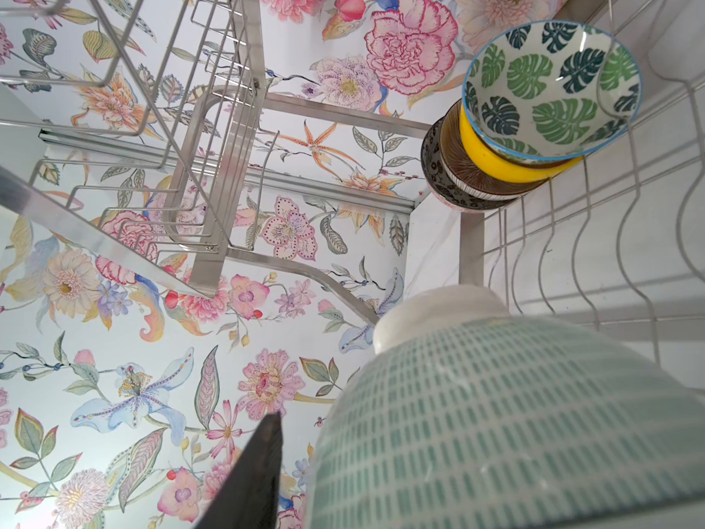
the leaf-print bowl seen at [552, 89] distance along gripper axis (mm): 259
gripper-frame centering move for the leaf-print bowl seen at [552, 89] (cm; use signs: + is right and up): [18.9, 6.8]
